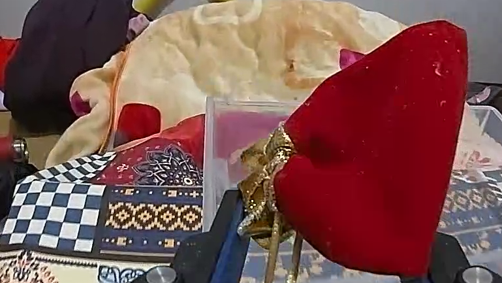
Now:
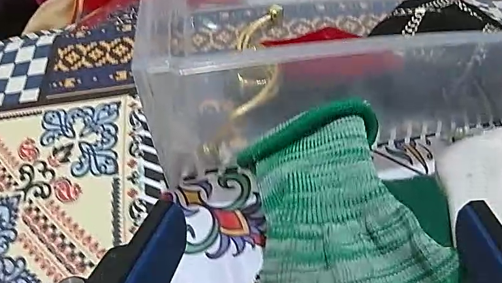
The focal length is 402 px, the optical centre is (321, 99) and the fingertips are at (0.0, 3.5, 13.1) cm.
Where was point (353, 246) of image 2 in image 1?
out of view
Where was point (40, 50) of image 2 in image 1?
[92, 200]
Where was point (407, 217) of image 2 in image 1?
out of view
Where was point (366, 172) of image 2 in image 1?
out of view
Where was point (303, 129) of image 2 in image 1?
out of view
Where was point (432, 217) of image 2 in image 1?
out of view
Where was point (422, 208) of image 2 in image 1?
out of view
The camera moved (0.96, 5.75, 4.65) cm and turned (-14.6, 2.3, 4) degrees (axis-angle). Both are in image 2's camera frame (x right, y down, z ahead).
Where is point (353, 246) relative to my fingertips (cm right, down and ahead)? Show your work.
In image 1: out of view, so can't triangulate
Estimated depth ≈ 11.4 cm
Right of the camera ≈ 1.0 cm
Down from the camera ≈ 4.4 cm
From the fingertips = (right, down, depth) − fingertips = (1.0, 4.4, 11.4) − (0.0, 3.5, 13.1) = (1.0, 0.9, -1.7) cm
Between the fingers? yes
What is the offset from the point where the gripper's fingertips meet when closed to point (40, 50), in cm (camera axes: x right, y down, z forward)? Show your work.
In image 1: (92, 200)
Lens distortion: too large to triangulate
Estimated depth ≈ 23.4 cm
Right of the camera ≈ -20.0 cm
Down from the camera ≈ -3.5 cm
From the fingertips = (right, down, depth) − fingertips = (-20.0, -3.5, 23.4) − (0.0, 3.5, 13.1) = (-20.0, -7.0, 10.3) cm
Between the fingers? no
